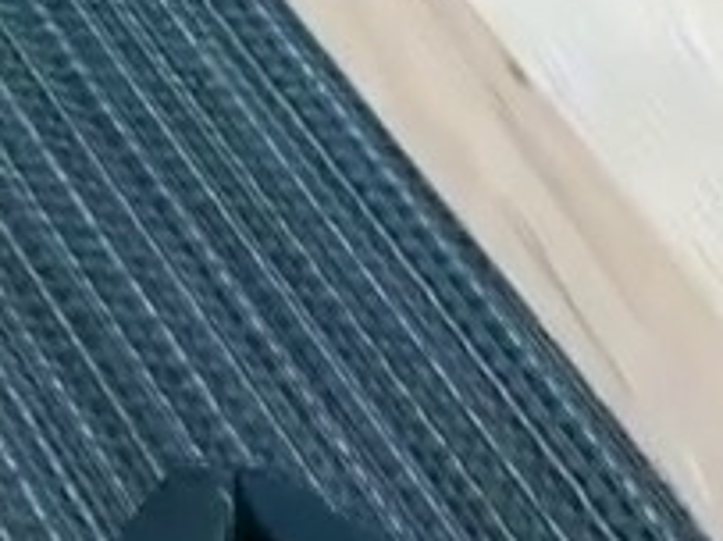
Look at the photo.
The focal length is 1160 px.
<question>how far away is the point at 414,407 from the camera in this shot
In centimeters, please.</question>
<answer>20.7</answer>
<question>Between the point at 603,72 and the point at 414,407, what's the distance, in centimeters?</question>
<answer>7.5</answer>
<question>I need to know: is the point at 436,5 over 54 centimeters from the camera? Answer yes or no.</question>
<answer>No.</answer>
